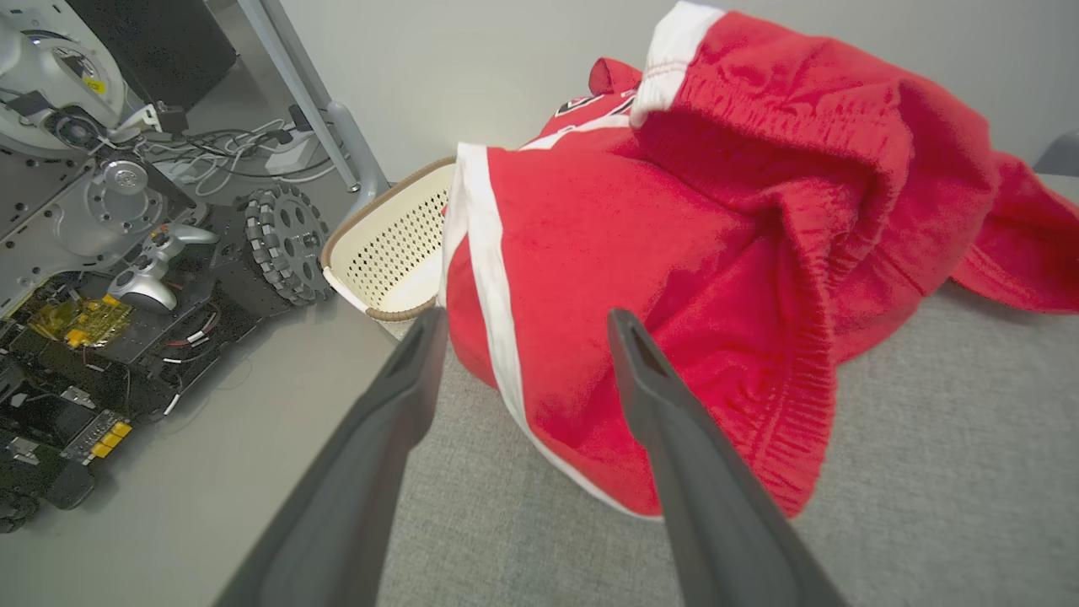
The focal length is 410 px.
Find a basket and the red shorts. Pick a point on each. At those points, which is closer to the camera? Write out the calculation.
Basket: at (380, 252), depth: about 68.5 cm
Red shorts: at (631, 252), depth: about 14.4 cm
Compare the depths: 14.4 < 68.5
Answer: red shorts
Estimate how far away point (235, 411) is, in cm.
62.4
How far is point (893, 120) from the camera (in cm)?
11.8
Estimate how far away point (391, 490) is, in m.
0.069
